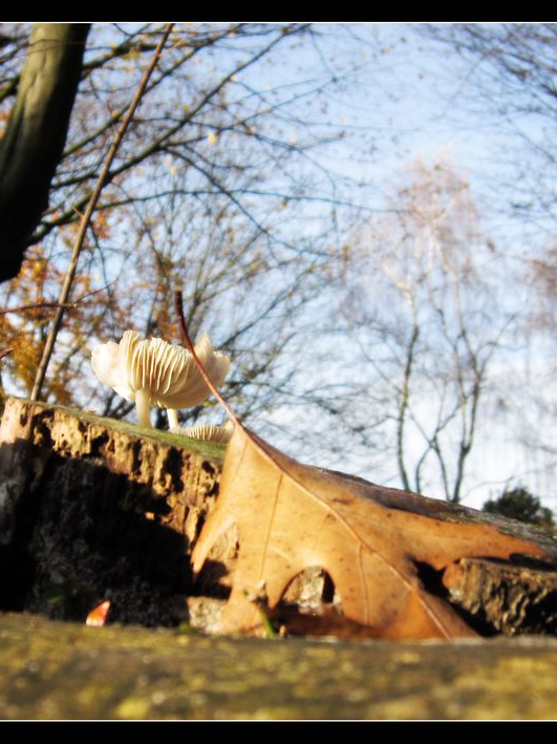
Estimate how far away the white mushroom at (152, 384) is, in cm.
46.7
